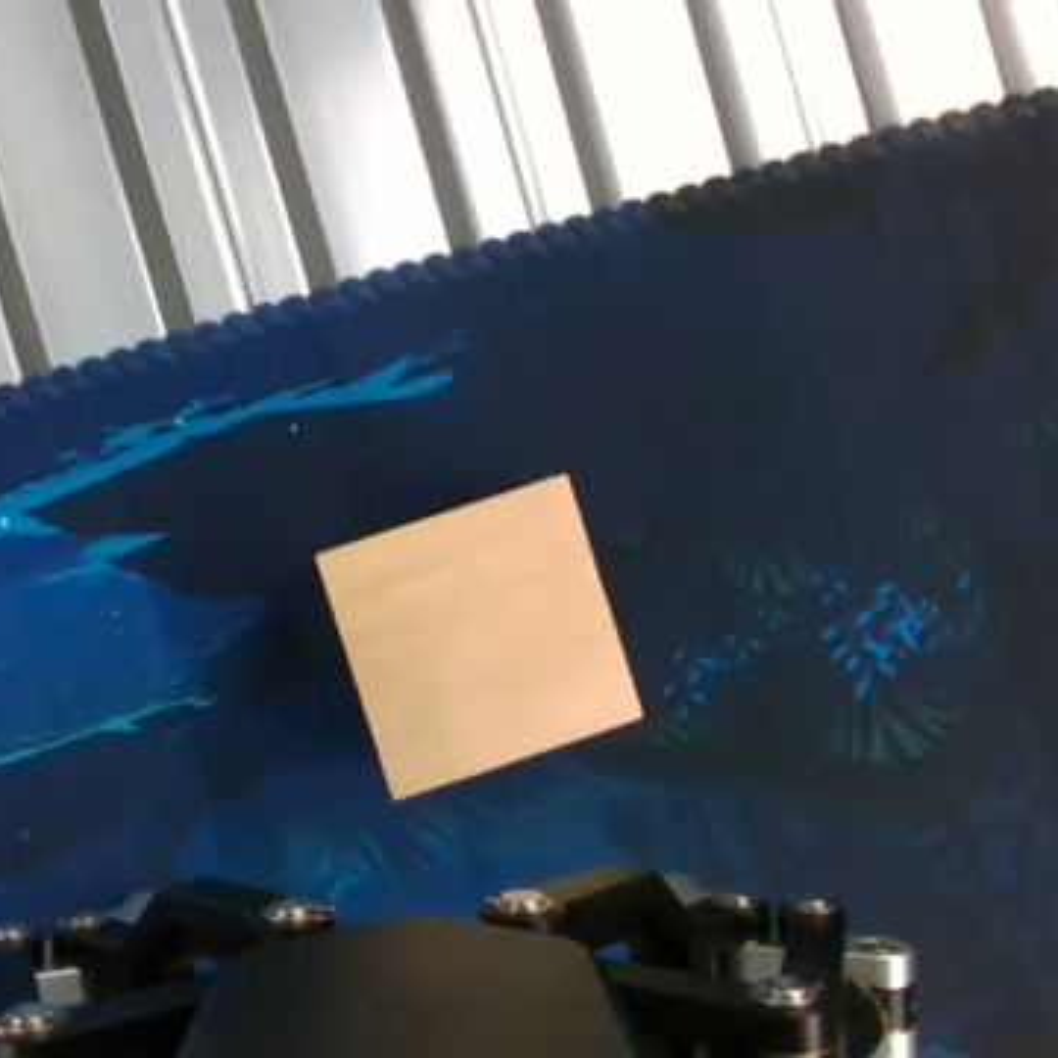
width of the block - 5.9 cm
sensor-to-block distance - 30.2 cm
